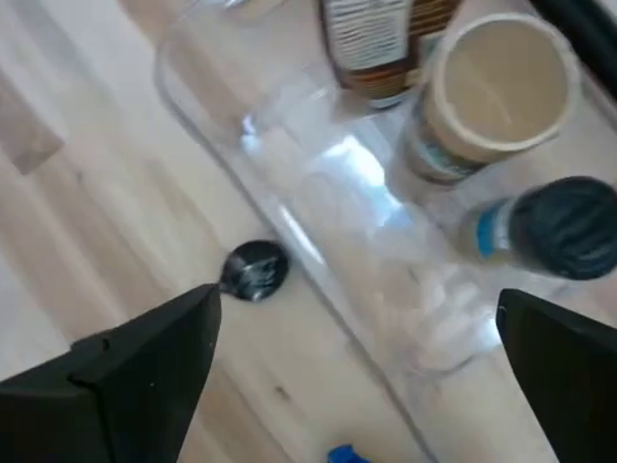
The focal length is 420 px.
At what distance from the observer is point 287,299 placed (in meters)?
0.288

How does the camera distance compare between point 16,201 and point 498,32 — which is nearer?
point 498,32

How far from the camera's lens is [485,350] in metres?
0.276

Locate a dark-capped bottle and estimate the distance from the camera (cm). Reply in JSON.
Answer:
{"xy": [570, 230], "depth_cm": 17.1}

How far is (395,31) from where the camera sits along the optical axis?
0.216 meters

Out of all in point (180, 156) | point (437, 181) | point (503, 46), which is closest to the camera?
point (503, 46)

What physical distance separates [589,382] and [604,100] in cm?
28.0

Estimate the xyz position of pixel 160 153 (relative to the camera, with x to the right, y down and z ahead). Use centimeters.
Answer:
(-10.5, -5.5, 30.0)

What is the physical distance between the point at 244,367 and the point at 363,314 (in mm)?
89

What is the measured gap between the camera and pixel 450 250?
11.05 inches

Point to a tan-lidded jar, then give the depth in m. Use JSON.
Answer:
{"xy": [492, 88], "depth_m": 0.171}

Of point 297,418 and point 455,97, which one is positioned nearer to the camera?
point 455,97

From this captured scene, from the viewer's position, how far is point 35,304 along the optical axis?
0.302m

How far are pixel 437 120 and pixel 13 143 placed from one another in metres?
0.299

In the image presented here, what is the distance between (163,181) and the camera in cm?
29.9

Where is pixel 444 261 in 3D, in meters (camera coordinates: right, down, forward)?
(0.092, 0.021, 0.281)

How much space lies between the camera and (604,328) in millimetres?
77

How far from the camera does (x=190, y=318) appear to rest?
0.289 feet

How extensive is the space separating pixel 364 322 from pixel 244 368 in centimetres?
8.8
